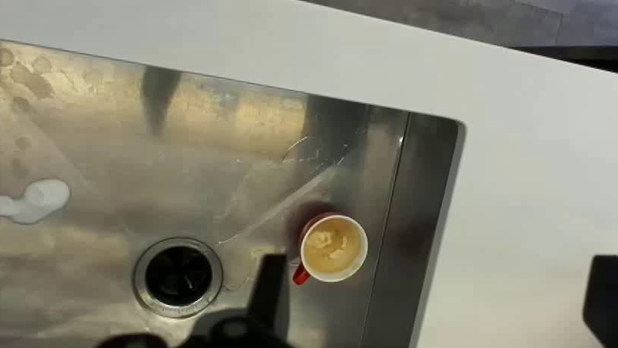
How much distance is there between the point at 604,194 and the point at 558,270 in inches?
4.60

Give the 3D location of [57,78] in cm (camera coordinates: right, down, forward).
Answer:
(-29.6, -11.2, 67.8)

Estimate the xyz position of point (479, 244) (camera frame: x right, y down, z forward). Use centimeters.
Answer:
(21.7, 9.0, 69.3)

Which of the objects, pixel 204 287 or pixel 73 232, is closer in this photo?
pixel 73 232

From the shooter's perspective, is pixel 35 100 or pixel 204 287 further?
pixel 204 287

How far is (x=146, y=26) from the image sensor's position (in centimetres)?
54.3

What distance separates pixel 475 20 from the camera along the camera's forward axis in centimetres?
188.9

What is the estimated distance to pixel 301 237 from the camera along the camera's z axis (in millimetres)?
783

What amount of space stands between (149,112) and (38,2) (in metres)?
0.214

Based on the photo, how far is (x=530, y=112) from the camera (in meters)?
0.670

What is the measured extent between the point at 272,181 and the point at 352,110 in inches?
5.91

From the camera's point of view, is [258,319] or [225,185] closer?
[258,319]

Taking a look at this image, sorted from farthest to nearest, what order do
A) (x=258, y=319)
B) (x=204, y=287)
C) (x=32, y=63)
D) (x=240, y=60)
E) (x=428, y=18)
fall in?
(x=428, y=18) > (x=204, y=287) > (x=32, y=63) > (x=240, y=60) > (x=258, y=319)

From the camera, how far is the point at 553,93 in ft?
2.203

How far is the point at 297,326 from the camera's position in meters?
0.831

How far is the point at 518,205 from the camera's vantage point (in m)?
0.695

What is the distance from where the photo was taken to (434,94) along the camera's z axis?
2.081 ft

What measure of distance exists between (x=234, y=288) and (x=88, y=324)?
0.199 m

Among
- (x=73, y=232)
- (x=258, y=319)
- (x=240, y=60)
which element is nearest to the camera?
(x=258, y=319)

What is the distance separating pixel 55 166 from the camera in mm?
697

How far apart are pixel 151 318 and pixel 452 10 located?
1.492 metres

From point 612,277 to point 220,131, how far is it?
63.6 centimetres

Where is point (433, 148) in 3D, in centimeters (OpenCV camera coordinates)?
(16.3, -3.3, 72.5)
